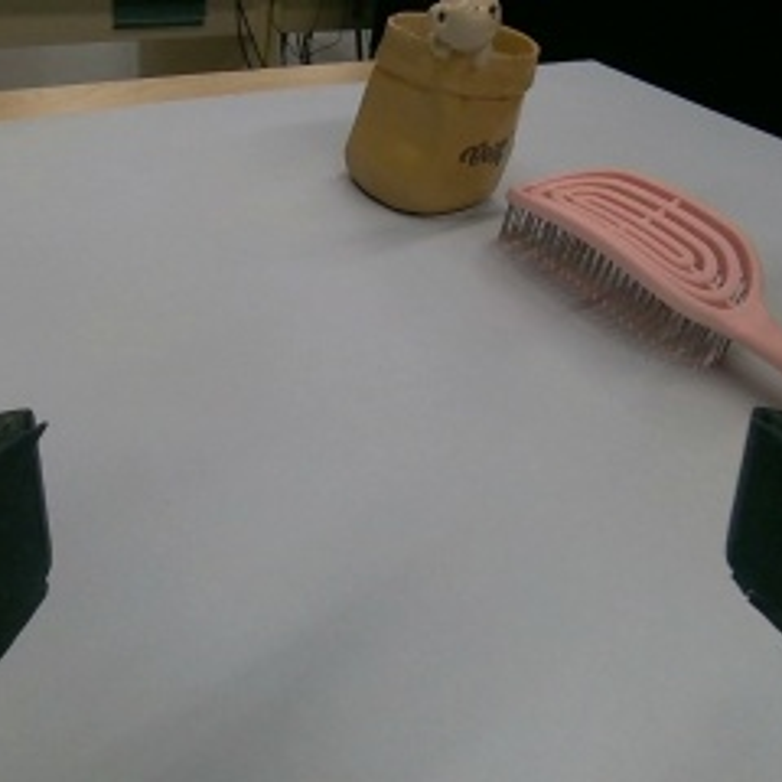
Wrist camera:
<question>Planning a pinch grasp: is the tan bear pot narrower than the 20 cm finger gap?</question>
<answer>yes</answer>
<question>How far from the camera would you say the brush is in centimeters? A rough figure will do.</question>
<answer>around 29 cm</answer>
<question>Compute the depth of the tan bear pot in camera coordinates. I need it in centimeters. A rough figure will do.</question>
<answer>around 33 cm</answer>
